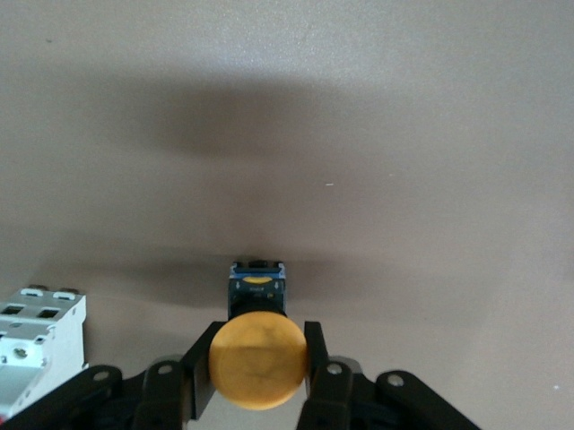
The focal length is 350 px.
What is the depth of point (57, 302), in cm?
18.9
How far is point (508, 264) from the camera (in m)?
0.213
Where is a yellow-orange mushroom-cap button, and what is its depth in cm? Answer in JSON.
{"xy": [257, 351], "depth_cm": 13.1}
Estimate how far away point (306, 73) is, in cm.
16.6
